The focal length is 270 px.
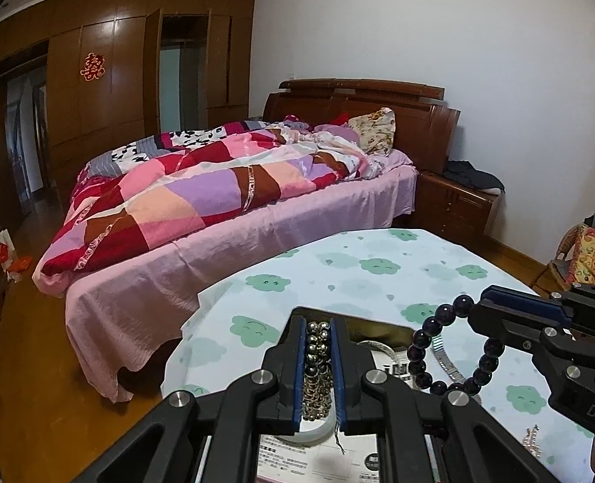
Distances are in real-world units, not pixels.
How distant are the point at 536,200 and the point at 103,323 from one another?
2.33 m

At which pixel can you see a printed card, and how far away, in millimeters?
(312, 456), 182 millimeters

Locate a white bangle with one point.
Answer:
[312,434]

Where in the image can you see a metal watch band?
[448, 367]

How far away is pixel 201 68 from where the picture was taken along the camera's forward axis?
2676 millimetres

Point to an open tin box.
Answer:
(384, 328)

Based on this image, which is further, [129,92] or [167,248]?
[129,92]

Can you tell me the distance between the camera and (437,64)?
1482 millimetres

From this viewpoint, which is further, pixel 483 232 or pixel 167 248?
pixel 483 232

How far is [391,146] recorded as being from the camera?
1.67m

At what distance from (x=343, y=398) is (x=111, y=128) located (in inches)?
130.83

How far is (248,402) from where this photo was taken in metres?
0.06

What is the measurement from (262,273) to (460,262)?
0.37 meters

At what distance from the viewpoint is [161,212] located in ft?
2.54

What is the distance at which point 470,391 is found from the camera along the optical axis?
0.12m

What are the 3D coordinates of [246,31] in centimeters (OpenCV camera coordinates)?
(-73.0, -282.3, 276.8)

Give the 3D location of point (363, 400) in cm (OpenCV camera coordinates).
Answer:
(1.9, 4.7, 6.9)

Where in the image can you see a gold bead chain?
[316,373]

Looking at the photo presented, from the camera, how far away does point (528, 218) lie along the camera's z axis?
1350 millimetres

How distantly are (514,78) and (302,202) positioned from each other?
1682mm

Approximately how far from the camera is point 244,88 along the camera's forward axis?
3195 mm

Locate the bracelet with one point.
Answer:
(422, 355)

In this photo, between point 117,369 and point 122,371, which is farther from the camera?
point 122,371
